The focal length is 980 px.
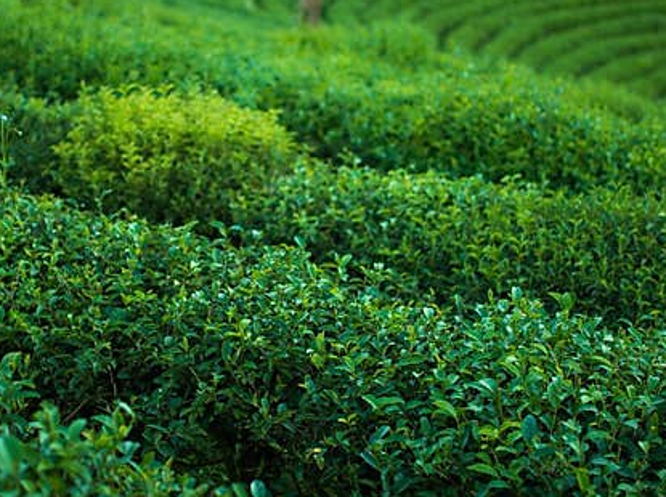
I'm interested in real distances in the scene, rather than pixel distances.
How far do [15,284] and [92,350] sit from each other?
1.80 ft

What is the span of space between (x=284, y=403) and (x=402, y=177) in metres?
2.49

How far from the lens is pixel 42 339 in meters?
3.66

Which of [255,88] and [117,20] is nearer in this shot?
[255,88]

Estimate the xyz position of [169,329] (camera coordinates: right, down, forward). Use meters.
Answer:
(-0.62, 0.31, 3.68)

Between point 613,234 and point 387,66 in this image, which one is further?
point 387,66

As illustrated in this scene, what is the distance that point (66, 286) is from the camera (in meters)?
3.84

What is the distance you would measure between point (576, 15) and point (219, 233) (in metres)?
15.9

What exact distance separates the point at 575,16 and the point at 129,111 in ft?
51.5

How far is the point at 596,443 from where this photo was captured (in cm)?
309

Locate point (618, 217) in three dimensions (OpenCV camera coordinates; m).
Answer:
(1.47, -0.16, 5.16)

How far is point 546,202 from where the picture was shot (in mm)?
5348

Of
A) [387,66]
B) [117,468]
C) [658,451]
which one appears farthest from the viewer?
[387,66]

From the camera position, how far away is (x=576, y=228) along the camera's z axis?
505cm

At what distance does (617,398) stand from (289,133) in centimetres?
418

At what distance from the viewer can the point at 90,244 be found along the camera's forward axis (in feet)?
13.6

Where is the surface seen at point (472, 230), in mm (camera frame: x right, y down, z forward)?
(711, -96, 5076)

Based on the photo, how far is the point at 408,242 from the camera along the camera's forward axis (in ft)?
16.4

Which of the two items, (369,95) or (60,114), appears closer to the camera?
(60,114)

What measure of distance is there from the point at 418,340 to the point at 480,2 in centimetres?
1760

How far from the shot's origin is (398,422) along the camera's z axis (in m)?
3.15

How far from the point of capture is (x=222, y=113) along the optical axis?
241 inches

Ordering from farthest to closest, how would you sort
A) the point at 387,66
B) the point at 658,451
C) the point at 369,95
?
the point at 387,66 → the point at 369,95 → the point at 658,451
